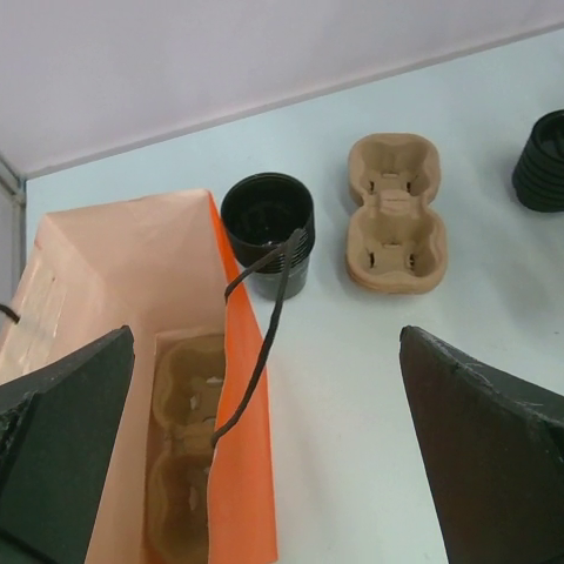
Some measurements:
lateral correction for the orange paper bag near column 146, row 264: Left.
